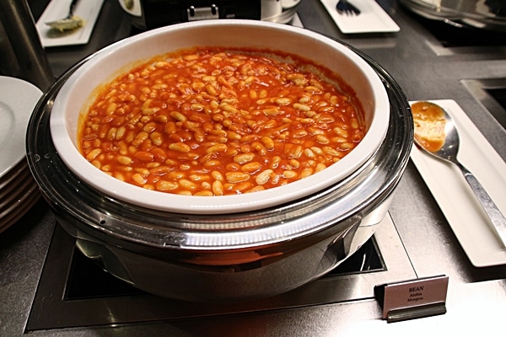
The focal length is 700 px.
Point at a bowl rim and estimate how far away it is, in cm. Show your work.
Pixel: (217, 201)
Endpoints: (55, 146), (386, 131)
Size in the image = sqrt((386 - 55)**2 + (146 - 131)**2) = 331 px
True size ~ 30.7 cm
Distance from the camera = focal length * true size / size in the image = 700 * 30.7 / 331 = 64.9 cm
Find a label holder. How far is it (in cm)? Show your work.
Pixel: (412, 298)
Endpoints: (379, 303), (446, 292)
Size in the image = sqrt((446 - 379)**2 + (303 - 292)**2) = 68 px
True size ~ 6.8 cm
Distance from the camera = focal length * true size / size in the image = 700 * 6.8 / 68 = 70.0 cm
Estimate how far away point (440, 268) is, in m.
0.766
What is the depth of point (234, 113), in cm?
80.2
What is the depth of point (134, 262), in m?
0.652
